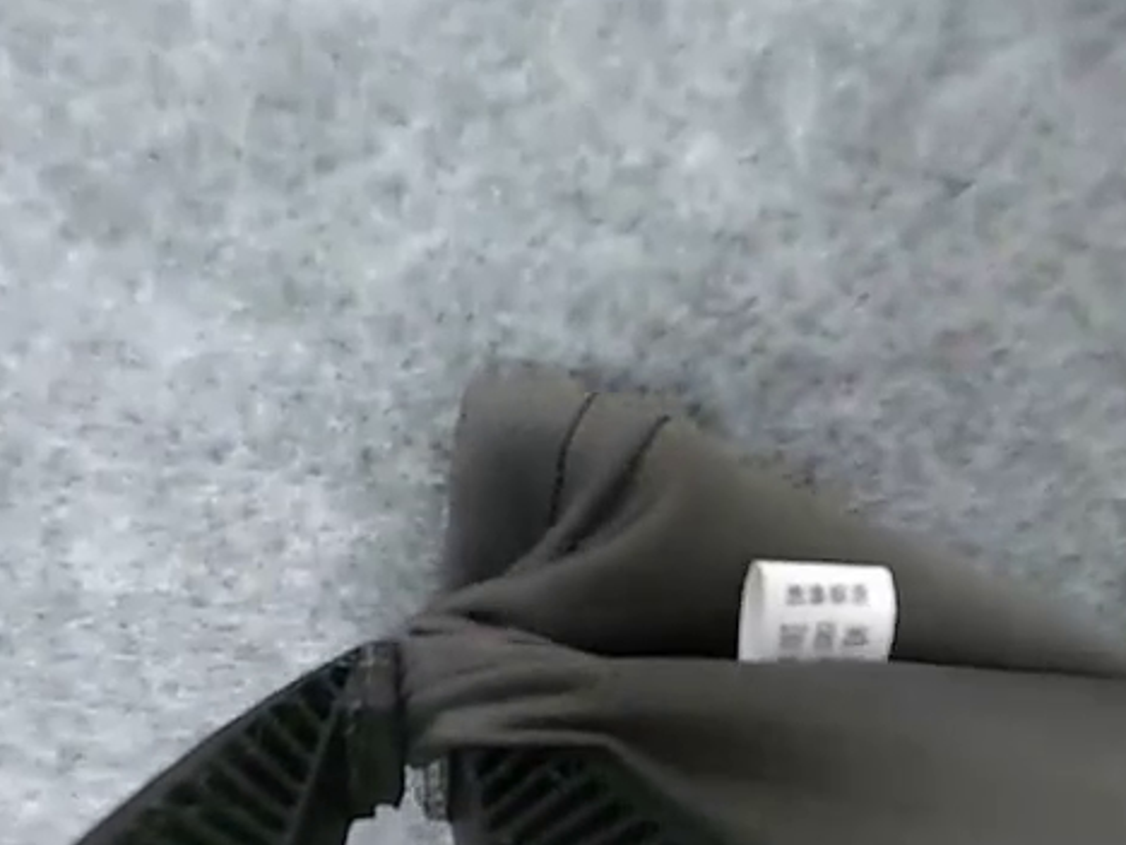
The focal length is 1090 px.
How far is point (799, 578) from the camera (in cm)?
11.1
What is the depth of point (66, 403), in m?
0.112
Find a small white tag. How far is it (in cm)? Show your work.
Location: (809, 610)
Edges: (742, 611), (896, 611)
Size in the image = 896 − 742 = 154 px
Real size ≈ 1.6 cm
Depth = focal length × real size / size in the image = 1090 × 1.6 / 154 = 11.3 cm
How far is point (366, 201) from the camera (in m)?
0.104
